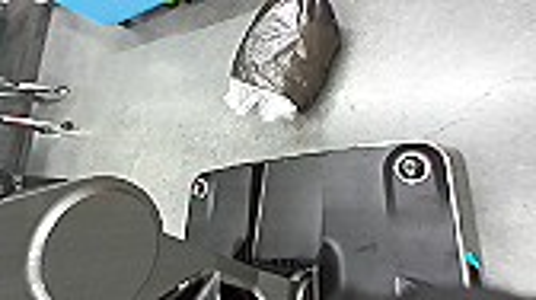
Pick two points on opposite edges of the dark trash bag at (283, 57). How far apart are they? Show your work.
True size ≈ 26.1 cm
Opposite edges: (244, 44), (326, 72)
Size in the image = √((326 - 244)² + (72 - 44)²) = 87 px
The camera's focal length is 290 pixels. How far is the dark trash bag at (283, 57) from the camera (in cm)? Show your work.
Distance from the camera = focal length × true size / size in the image = 290 × 26.1 / 87 = 87.0 cm
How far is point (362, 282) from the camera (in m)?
0.490
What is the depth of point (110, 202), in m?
0.264
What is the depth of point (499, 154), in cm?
65.8
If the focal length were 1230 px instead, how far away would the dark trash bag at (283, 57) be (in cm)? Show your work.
Distance from the camera = focal length × true size / size in the image = 1230 × 26.1 / 87 = 369.0 cm
